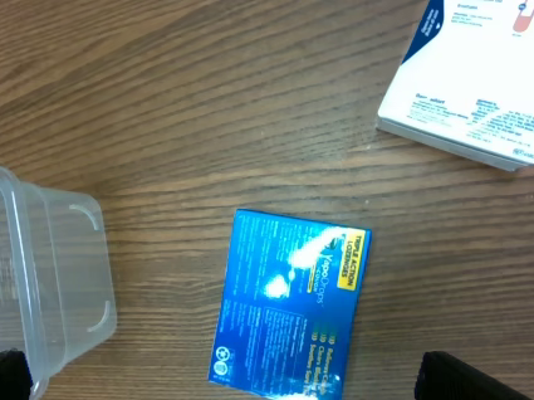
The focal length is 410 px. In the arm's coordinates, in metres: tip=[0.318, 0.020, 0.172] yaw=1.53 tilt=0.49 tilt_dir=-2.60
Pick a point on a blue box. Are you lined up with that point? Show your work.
Blue box: at (298, 258)
Spot straight below the gripper: (292, 279)
Error right in the image: about 0.004 m
Error up in the image: about 0.012 m
Image right, in the arm's axes = (cos(yaw), sin(yaw)) = (cos(1.53), sin(1.53)) = (0.041, 0.999)
Image up, in the arm's axes = (-sin(yaw), cos(yaw)) = (-0.999, 0.041)
Move = error right * image right + error up * image up = 0.004 * (0.041, 0.999) + 0.012 * (-0.999, 0.041) = (-0.012, 0.004) m
Target = tip + move = (0.318, 0.020) + (-0.012, 0.004) = (0.306, 0.024) m
Distance to move = sqrt((-0.012)^2 + 0.004^2) = 0.013 m
Lined up (within 0.02 m)? 0.013 < 0.02, so yes
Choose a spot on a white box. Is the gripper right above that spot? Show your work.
White box: at (479, 92)
Spot straight below the gripper: (292, 279)
Error right in the image: about 0.093 m
Error up in the image: about 0.100 m
Image right, in the arm's axes = (cos(yaw), sin(yaw)) = (cos(1.53), sin(1.53)) = (0.041, 0.999)
Image up, in the arm's axes = (-sin(yaw), cos(yaw)) = (-0.999, 0.041)
Move = error right * image right + error up * image up = 0.093 * (0.041, 0.999) + 0.100 * (-0.999, 0.041) = (-0.096, 0.097) m
Target = tip + move = (0.318, 0.020) + (-0.096, 0.097) = (0.222, 0.117) m
Distance to move = sqrt((-0.096)^2 + 0.097^2) = 0.136 m
Lined up (within 0.02 m)? 0.136 >= 0.02, so no
